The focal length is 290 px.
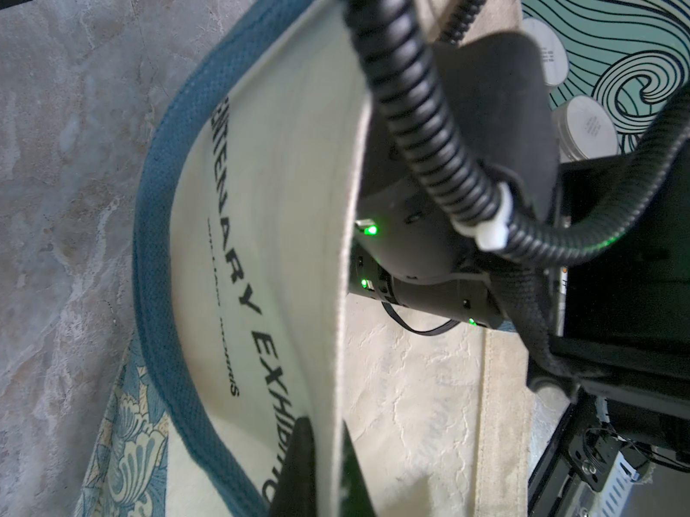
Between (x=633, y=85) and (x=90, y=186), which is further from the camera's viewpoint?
(x=633, y=85)

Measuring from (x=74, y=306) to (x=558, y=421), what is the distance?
546 millimetres

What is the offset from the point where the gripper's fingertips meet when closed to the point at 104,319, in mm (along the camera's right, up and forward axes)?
(-195, 3, 133)

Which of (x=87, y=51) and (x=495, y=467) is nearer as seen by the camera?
(x=87, y=51)

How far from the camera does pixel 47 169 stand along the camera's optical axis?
0.23 m

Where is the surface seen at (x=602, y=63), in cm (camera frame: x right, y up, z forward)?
(38.6, 27.7, 48.6)

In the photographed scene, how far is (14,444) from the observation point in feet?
0.62

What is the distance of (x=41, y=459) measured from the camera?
19.5 centimetres

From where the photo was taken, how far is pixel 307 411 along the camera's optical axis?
0.09 meters

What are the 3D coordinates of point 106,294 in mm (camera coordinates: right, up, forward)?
(-206, -29, 230)

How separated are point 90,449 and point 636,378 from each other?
1.091 feet

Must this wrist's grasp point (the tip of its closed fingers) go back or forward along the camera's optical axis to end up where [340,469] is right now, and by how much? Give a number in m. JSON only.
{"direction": "back", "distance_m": 0.026}

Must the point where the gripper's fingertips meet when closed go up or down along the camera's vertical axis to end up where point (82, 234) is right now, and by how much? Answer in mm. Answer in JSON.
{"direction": "up", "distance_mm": 72}

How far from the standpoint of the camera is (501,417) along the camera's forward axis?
36.2cm

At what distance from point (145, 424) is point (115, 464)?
0.03m

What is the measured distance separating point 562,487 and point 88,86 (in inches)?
26.29

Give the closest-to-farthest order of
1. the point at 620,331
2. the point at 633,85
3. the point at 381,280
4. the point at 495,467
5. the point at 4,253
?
1. the point at 620,331
2. the point at 381,280
3. the point at 4,253
4. the point at 495,467
5. the point at 633,85

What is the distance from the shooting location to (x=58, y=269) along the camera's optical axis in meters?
0.22

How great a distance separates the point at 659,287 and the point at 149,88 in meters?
0.39

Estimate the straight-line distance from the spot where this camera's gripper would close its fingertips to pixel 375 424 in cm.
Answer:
23.3

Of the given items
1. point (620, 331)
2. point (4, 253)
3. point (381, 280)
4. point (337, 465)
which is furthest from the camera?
point (4, 253)

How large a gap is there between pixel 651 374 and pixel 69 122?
409 mm

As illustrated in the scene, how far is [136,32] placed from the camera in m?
0.28

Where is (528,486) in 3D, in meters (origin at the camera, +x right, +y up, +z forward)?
(0.211, -0.248, 0.354)

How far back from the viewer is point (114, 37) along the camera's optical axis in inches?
10.76

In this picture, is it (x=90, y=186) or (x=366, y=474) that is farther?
(x=366, y=474)

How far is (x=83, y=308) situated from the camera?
222 mm
